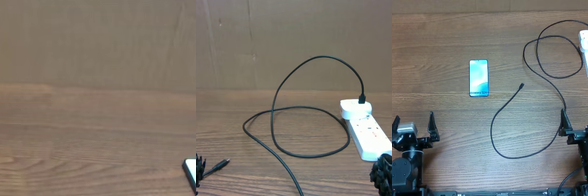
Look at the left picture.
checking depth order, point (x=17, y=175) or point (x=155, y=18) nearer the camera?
Point (x=17, y=175).
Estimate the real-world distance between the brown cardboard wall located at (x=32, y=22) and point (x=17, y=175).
~0.313 m.
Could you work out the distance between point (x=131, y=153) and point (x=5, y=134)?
~0.181 m.
